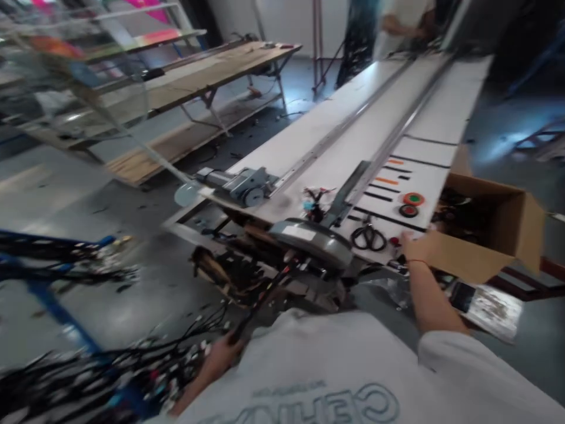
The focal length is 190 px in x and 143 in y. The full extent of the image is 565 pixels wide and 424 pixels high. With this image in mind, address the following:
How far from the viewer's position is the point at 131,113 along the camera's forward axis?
1.165 metres

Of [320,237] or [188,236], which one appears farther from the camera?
[188,236]

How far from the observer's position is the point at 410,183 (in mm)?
651

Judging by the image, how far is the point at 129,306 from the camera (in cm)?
148.3

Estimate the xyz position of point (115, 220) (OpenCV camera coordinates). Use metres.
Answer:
(-1.610, 0.109, 2.062)

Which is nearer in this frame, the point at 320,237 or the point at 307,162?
the point at 320,237

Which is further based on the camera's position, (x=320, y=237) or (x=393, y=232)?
(x=393, y=232)

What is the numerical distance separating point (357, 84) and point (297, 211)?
1.432 meters

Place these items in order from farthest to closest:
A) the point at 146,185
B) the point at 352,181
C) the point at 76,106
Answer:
1. the point at 146,185
2. the point at 76,106
3. the point at 352,181

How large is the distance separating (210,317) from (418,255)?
52.33 inches

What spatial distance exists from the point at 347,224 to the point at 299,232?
25.0 cm

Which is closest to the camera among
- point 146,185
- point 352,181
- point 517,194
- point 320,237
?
point 320,237

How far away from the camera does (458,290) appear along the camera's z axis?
88.6cm

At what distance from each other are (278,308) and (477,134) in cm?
282.8

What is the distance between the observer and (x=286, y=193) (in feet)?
2.300

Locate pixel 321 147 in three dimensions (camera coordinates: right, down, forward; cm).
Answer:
(18.1, -38.9, 82.7)

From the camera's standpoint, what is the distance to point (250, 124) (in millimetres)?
2495

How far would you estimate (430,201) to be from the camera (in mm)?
592

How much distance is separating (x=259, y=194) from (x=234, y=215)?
28.1 centimetres

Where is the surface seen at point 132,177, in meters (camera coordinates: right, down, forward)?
(-1.481, -0.457, 2.081)

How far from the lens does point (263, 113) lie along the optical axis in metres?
2.552

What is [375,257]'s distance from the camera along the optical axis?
1.654 feet

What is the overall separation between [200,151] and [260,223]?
7.017ft
